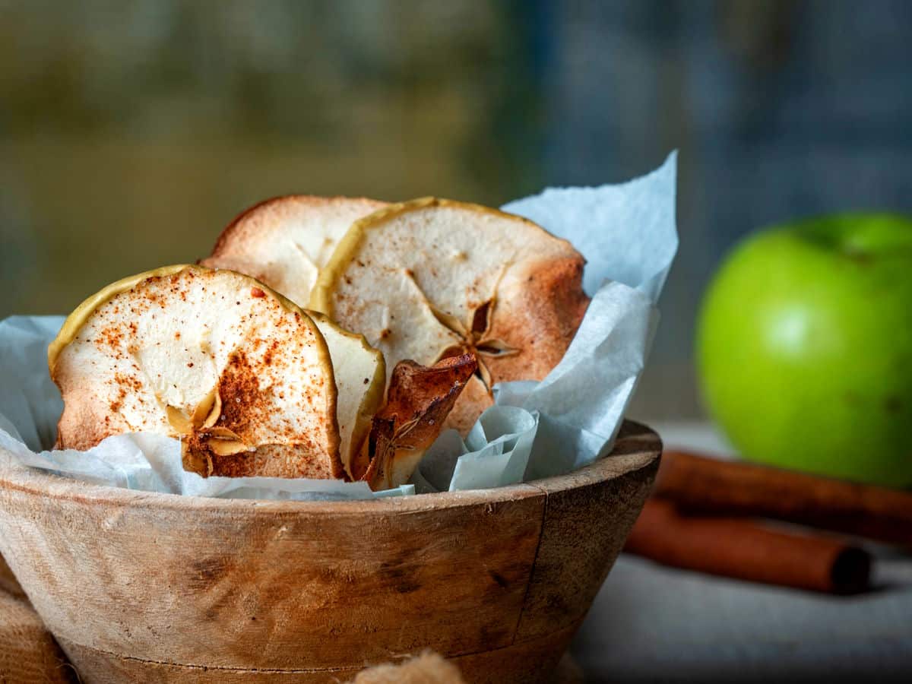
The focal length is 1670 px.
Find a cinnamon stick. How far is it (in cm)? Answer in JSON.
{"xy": [748, 552], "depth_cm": 49.1}
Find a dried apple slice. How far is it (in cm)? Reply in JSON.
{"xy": [201, 372], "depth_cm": 33.5}
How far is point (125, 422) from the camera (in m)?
0.34
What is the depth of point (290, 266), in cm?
37.1
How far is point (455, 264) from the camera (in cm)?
36.8
